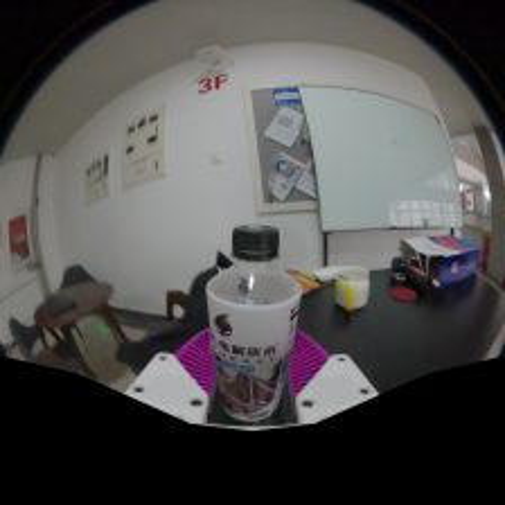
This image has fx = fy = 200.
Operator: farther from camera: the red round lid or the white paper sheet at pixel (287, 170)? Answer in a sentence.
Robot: Of the two, the red round lid and the white paper sheet at pixel (287, 170), the farther is the white paper sheet.
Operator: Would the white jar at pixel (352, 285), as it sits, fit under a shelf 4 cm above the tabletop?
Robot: No
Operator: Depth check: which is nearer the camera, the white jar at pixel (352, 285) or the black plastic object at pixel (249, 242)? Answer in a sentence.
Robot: Checking the white jar at pixel (352, 285) against the black plastic object at pixel (249, 242), the one with less depth is the black plastic object.
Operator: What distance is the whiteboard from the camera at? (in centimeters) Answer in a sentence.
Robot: The depth of the whiteboard is 80.7 cm.
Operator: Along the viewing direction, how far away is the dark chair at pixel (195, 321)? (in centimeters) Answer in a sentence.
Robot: From where the picture was taken, the dark chair at pixel (195, 321) is about 61.4 cm away.
